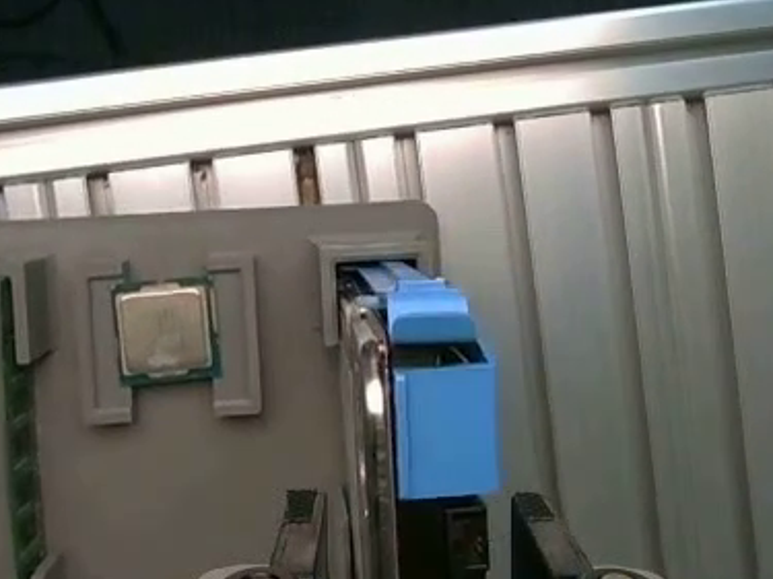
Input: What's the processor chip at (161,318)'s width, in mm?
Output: About 34 millimeters.
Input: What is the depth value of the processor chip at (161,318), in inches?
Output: About 11.6 inches.
